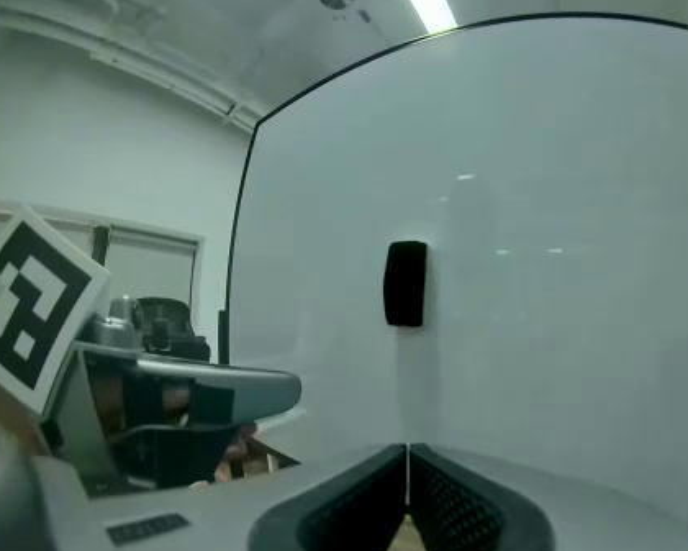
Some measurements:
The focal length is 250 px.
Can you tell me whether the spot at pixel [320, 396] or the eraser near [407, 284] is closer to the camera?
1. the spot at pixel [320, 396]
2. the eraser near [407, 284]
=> 2.
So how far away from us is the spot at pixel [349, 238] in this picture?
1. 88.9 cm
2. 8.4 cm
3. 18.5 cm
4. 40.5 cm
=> 4.
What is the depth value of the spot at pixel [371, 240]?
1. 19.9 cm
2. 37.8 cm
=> 2.
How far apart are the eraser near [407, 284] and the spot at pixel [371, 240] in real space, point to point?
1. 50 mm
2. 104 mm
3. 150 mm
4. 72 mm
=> 2.
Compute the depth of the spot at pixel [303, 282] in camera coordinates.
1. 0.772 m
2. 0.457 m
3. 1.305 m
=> 2.
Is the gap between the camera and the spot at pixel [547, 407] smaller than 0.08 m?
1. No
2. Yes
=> 1.
